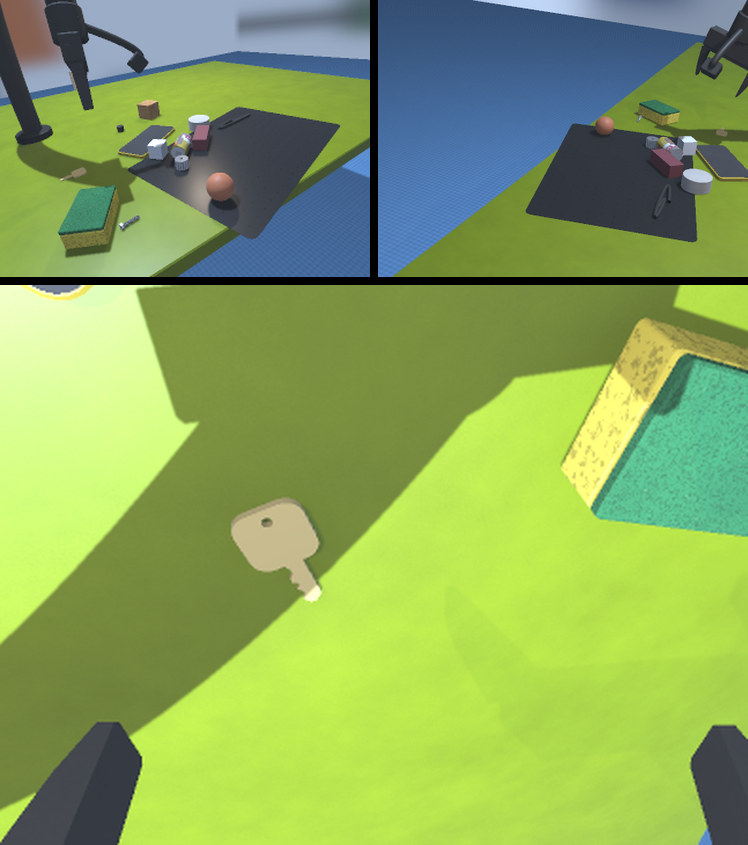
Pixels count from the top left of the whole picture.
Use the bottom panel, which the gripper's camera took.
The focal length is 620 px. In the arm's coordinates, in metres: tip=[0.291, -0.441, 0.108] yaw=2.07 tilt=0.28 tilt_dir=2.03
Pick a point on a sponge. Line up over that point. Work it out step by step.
Sponge: at (706, 435)
Spot straight below the gripper: (302, 384)
Gap right in the image ≈ 0.125 m
Gap up in the image ≈ -0.017 m
Image right, in the arm's axes = (cos(yaw), sin(yaw)) = (cos(2.07), sin(2.07)) = (-0.479, 0.878)
Image up, in the arm's axes = (-sin(yaw), cos(yaw)) = (-0.878, -0.479)
Move = gap right × image right + gap up × image up = 0.125 × (-0.479, 0.878) + (-0.017) × (-0.878, -0.479) = (-0.045, 0.118) m
Target = tip + move = (0.291, -0.441) + (-0.045, 0.118) = (0.246, -0.323) m
Distance to move = √((-0.045)² + 0.118²) = 0.126 m
Lined up to begin with (within 0.02 m)? 0.126 ≥ 0.02, so no
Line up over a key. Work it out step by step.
Key: at (279, 541)
Spot straight below the gripper: (302, 384)
Gap right in the image ≈ -0.017 m
Gap up in the image ≈ -0.054 m
Image right, in the arm's axes = (cos(yaw), sin(yaw)) = (cos(2.07), sin(2.07)) = (-0.479, 0.878)
Image up, in the arm's axes = (-sin(yaw), cos(yaw)) = (-0.878, -0.479)
Move = gap right × image right + gap up × image up = -0.017 × (-0.479, 0.878) + (-0.054) × (-0.878, -0.479) = (0.056, 0.011) m
Target = tip + move = (0.291, -0.441) + (0.056, 0.011) = (0.347, -0.430) m
Distance to move = √(0.056² + 0.011²) = 0.057 m
Lined up to begin with (within 0.02 m)? 0.057 ≥ 0.02, so no
